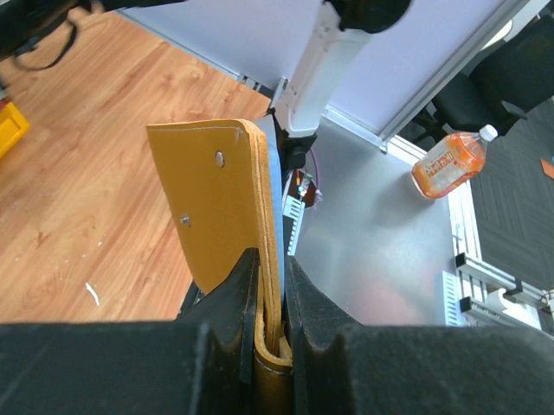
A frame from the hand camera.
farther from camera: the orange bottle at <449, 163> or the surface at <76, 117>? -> The orange bottle at <449, 163>, I'd say.
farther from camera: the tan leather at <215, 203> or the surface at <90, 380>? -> The tan leather at <215, 203>, I'd say.
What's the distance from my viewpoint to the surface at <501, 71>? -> The surface at <501, 71> sits about 227.8 cm away.
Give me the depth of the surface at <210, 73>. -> 80.0 cm, roughly.
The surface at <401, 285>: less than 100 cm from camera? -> yes
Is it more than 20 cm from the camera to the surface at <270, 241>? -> no
